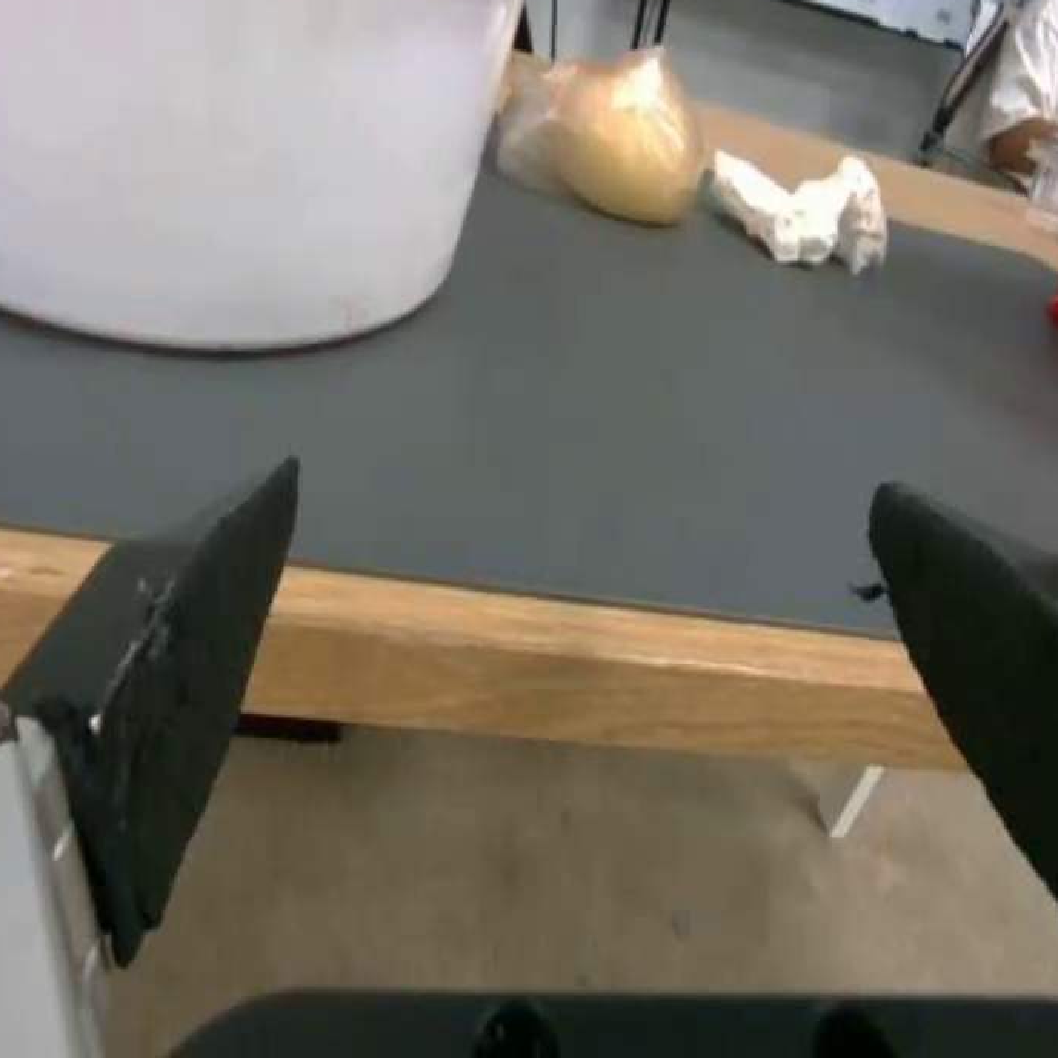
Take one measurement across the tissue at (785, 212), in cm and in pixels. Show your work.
Actual size ≈ 9.1 cm
Endpoints: (722, 210), (885, 216)
Size in pixels = √((885 − 722)² + (216 − 210)²) = 163 px
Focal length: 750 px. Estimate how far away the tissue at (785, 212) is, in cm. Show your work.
Distance from the camera = focal length × actual size ÷ size in pixels = 750 × 9.1 ÷ 163 = 41.9 cm
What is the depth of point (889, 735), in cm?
19.2
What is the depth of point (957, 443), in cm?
29.3
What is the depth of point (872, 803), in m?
1.26
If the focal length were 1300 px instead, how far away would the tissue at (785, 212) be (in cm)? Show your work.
Distance from the camera = focal length × actual size ÷ size in pixels = 1300 × 9.1 ÷ 163 = 72.6 cm
